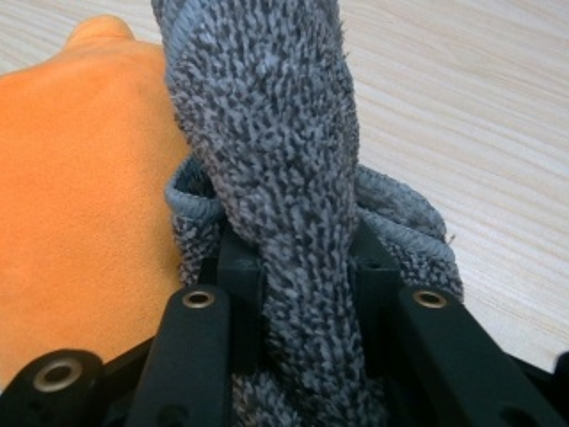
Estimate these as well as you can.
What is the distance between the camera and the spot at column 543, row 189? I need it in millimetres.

Looks like 222 millimetres.

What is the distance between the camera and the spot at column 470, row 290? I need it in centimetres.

The camera is 19.2 centimetres from the spot at column 470, row 290.

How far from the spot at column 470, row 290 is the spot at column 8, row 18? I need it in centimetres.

Estimated: 33.3 centimetres.

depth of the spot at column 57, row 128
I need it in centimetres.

11.2 centimetres, roughly.

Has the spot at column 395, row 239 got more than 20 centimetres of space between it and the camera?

no

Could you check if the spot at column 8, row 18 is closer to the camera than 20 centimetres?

no

